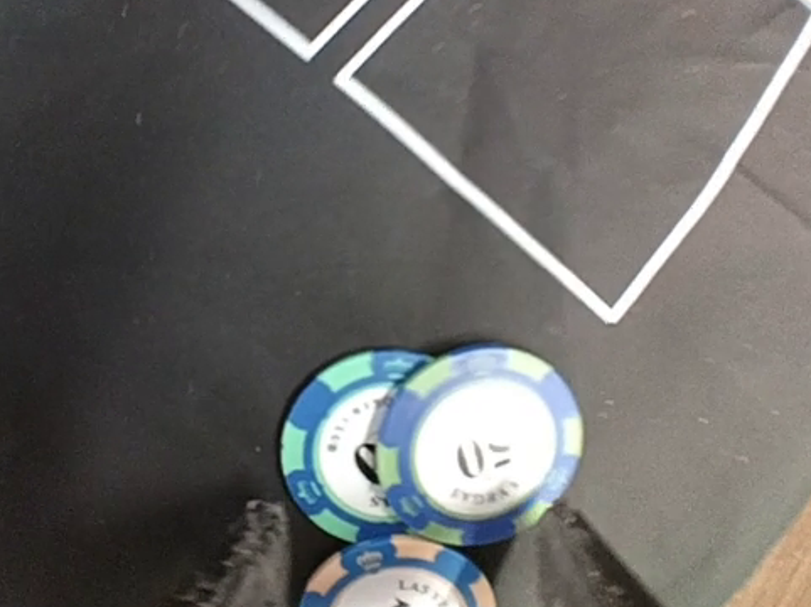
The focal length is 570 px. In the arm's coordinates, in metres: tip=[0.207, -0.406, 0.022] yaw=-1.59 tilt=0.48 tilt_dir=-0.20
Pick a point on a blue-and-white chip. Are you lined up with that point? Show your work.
Blue-and-white chip: pixel (332, 422)
Where the gripper would land: (410, 524)
Offset right in the image ~ -0.013 m
Offset up in the image ~ 0.021 m
Image right, in the arm's axes = (cos(yaw), sin(yaw)) = (cos(-1.59), sin(-1.59)) = (-0.019, -1.000)
Image up, in the arm's axes = (-sin(yaw), cos(yaw)) = (1.000, -0.019)
Move = offset right * image right + offset up * image up = -0.013 * (-0.019, -1.000) + 0.021 * (1.000, -0.019) = (0.021, 0.013) m
New position = tip + move = (0.207, -0.406) + (0.021, 0.013) = (0.228, -0.393) m
Length of the move = sqrt(0.021**2 + 0.013**2) = 0.025 m
Lined up (within 0.02 m)? 0.025 >= 0.02, so no
